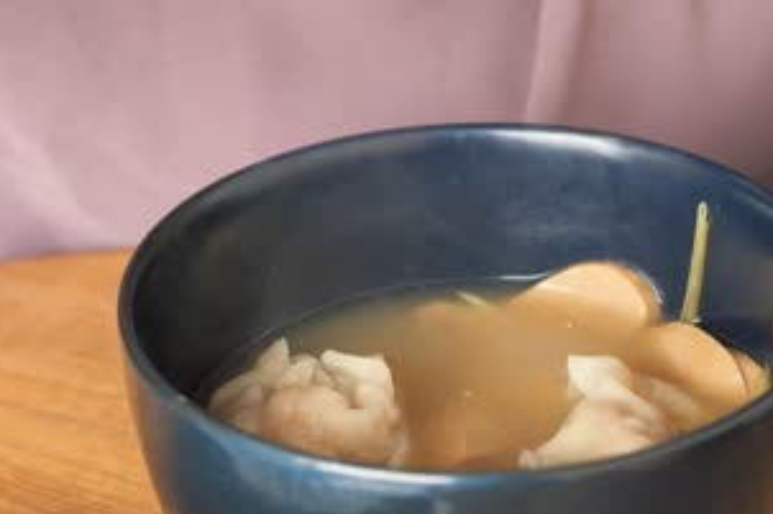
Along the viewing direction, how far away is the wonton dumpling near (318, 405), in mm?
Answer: 467
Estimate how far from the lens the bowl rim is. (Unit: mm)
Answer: 405
